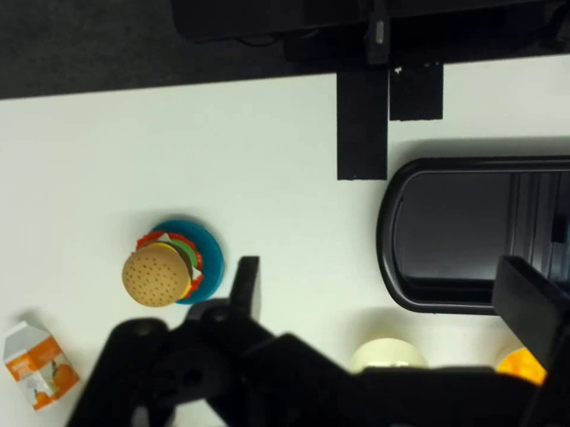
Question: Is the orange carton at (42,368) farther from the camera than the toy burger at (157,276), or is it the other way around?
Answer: the orange carton

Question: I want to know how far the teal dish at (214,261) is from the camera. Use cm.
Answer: approx. 48.4 cm

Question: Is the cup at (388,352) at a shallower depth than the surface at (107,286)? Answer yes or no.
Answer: yes

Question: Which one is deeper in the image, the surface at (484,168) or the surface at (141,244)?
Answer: the surface at (141,244)

